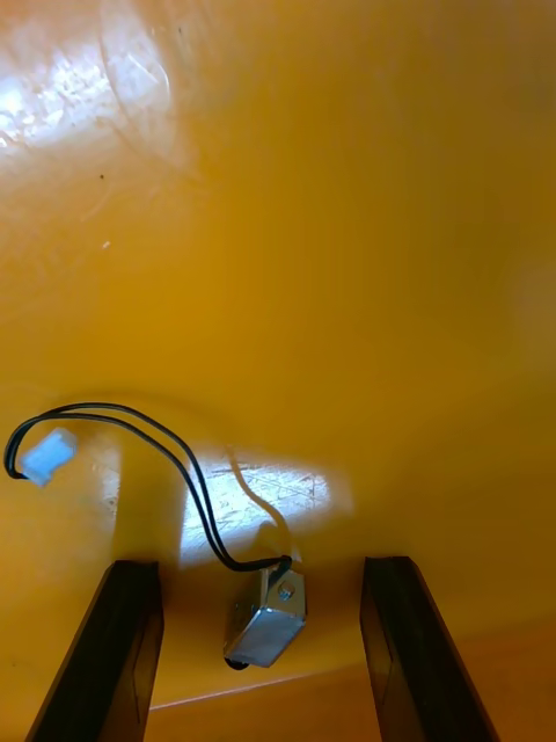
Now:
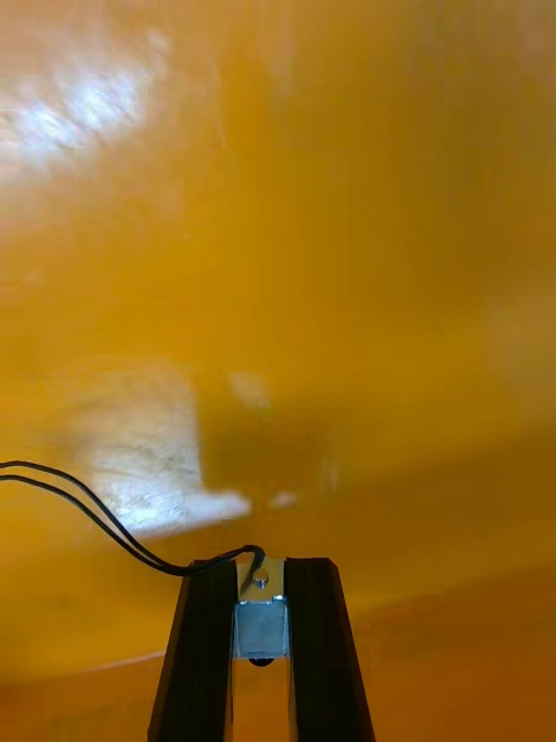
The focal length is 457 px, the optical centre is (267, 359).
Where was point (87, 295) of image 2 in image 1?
out of view
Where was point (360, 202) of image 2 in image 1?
[308, 186]
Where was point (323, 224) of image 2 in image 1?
[263, 216]
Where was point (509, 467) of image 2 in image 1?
[518, 502]
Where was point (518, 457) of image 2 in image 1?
[529, 490]
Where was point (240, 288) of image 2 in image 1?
[167, 300]
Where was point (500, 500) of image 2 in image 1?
[510, 539]
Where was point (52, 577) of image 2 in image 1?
out of view
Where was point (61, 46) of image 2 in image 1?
out of view
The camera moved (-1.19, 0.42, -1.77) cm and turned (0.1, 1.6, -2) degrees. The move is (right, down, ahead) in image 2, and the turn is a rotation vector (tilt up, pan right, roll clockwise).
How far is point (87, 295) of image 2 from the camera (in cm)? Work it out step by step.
Same point in image 1: out of view, so can't triangulate
Estimated depth ≈ 8.8 cm
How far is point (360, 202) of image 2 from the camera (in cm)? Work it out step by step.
Same point in image 1: (308, 186)
Lens distortion: small
With the camera's turn undone = (308, 186) rotated by (-0.1, -1.6, 2) degrees = (301, 189)
Disparity in x = 301 − 360 = -59 px
Pixels from centre = 301 − 267 = 34 px
Depth = (focal length × move right − pixels from centre × move ahead) / disparity = (457 × (-1.19) − 34 × (-1.77)) / (-59) = (-543.83 − (-60.18)) / (-59) = -483.65 / (-59) = 8.2 cm
